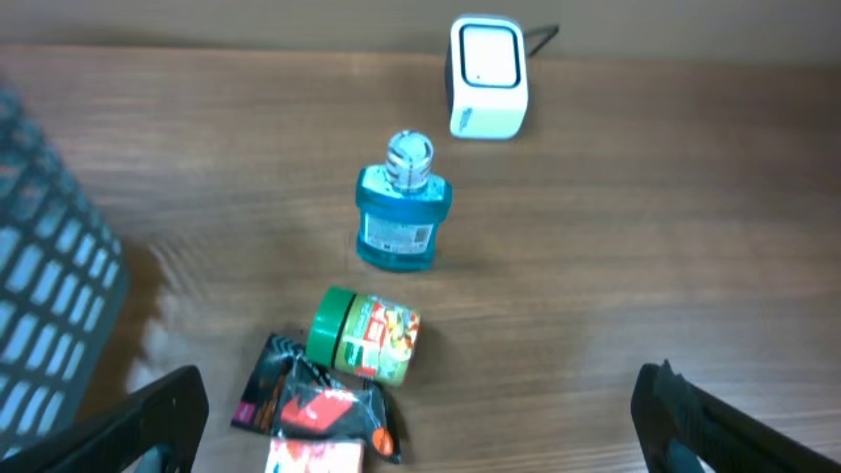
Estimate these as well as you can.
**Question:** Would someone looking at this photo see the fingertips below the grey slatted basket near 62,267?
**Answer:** Yes.

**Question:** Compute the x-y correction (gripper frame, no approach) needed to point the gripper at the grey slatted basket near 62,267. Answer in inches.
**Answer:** To center the grey slatted basket near 62,267 on the tool axis, the gripper moves 9.5 in left and 2.8 in down.

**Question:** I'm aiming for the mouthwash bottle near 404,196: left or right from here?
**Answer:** Measured against the claw, the mouthwash bottle near 404,196 lies left.

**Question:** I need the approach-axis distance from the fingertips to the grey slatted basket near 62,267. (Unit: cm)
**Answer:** In the pointing direction, the distance still to close between the jaws and the grey slatted basket near 62,267 is 17.4 cm.

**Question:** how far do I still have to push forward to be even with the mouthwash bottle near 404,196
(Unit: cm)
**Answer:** Moving straight along its axis, the tool tip reaches the level of the mouthwash bottle near 404,196 after 22.9 cm.

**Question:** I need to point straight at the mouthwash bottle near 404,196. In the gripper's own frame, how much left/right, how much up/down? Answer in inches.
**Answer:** The in-plane displacement from the gripper axis to the mouthwash bottle near 404,196 amounts to 0.5 in left and 1.6 in down.

